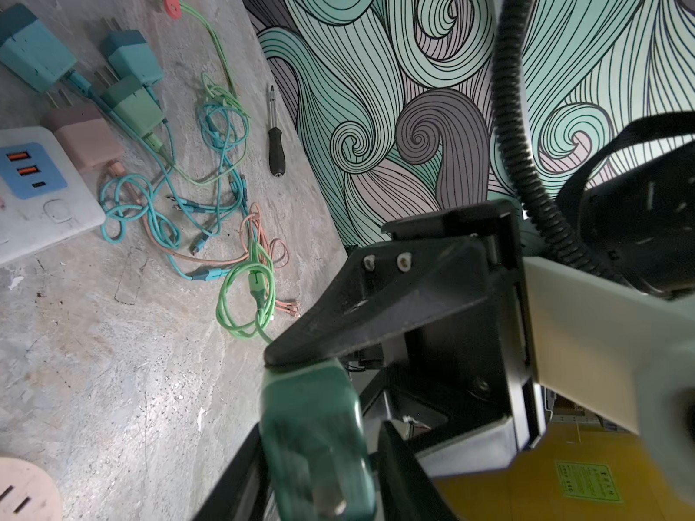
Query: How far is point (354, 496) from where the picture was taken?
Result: It's about 7.4 centimetres away.
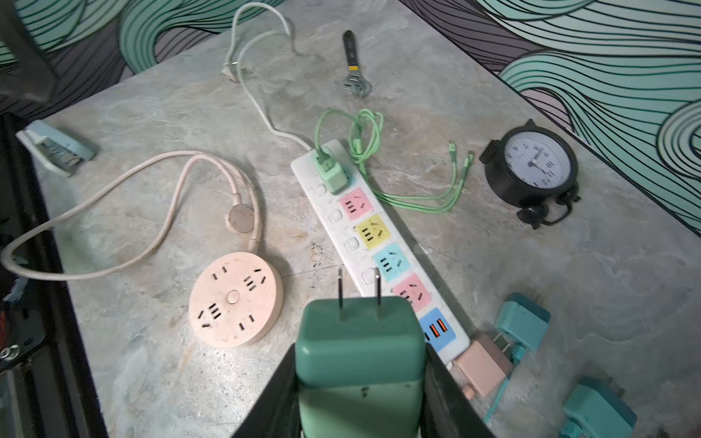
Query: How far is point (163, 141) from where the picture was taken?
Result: It's about 40.2 centimetres away.
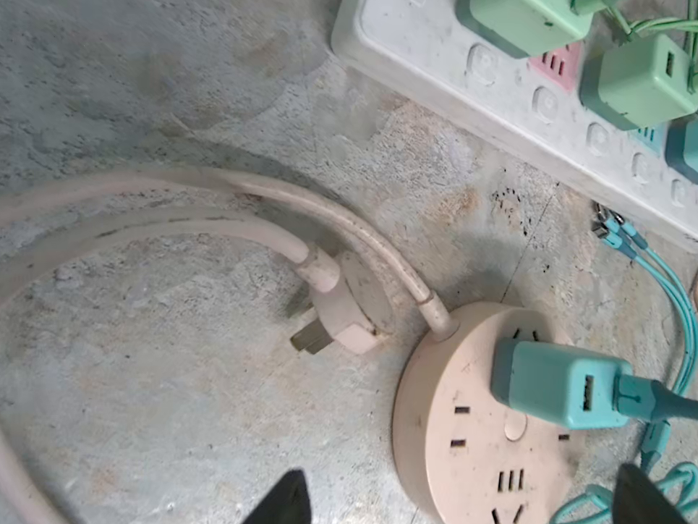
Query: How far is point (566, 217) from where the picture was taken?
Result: It's about 27.1 centimetres away.
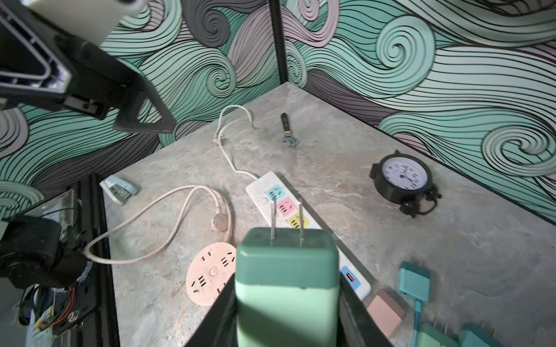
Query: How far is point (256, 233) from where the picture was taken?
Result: It's about 8.6 centimetres away.
